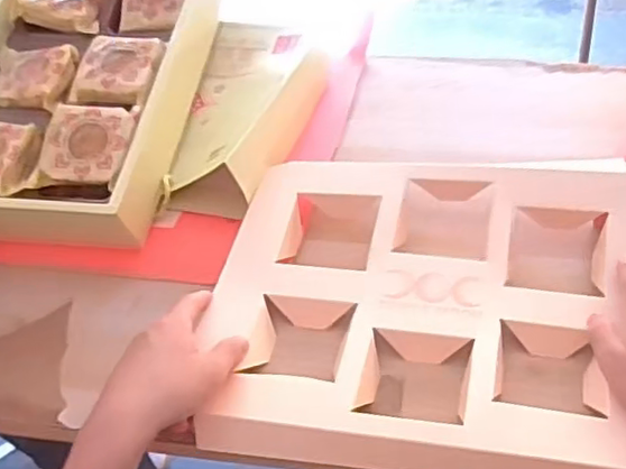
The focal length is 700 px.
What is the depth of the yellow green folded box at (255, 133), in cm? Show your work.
Edges: (283, 26), (215, 215)
True size ≈ 22.4 cm
Size in pixels = √((283 - 215)² + (215 - 26)²) = 201 px
Distance from the camera = focal length × true size / size in pixels = 700 × 22.4 / 201 = 78.0 cm
